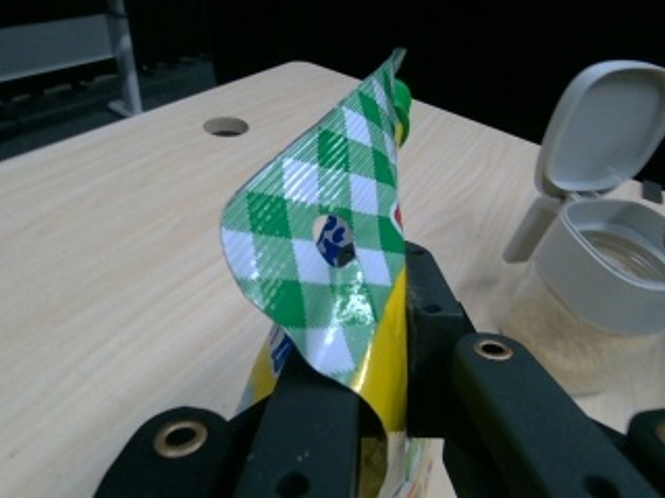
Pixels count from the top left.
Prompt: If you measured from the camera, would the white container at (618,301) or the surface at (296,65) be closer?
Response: The white container at (618,301).

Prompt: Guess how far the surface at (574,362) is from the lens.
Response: 26.9 centimetres.

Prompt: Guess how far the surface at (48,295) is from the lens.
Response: 29.6 centimetres.

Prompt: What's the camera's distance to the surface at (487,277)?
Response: 36.2 centimetres.

